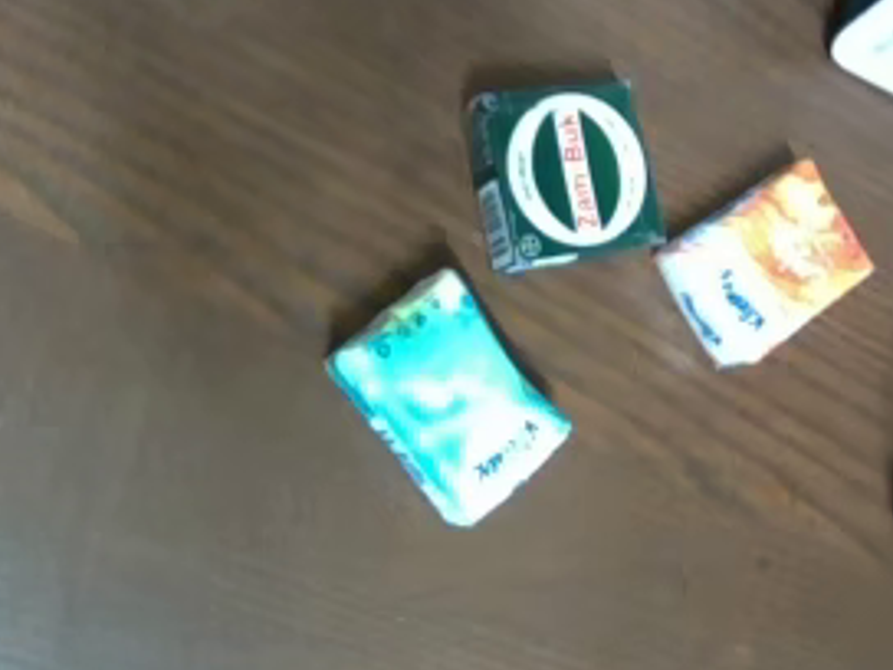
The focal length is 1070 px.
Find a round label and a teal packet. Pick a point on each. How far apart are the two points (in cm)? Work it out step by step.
Round label: pixel (576, 156), depth ≈ 39.2 cm
Teal packet: pixel (438, 389), depth ≈ 36.0 cm
Offset across the image ≈ 10.0 cm
Depth offset = 39.2 - 36.0 = 3.2 cm
Distance = √(offset across the image² + depth offset²) = √(10.0² + 3.2²) = 10.5 cm
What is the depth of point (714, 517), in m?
0.428
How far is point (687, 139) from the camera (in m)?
0.441
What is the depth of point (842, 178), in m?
0.465
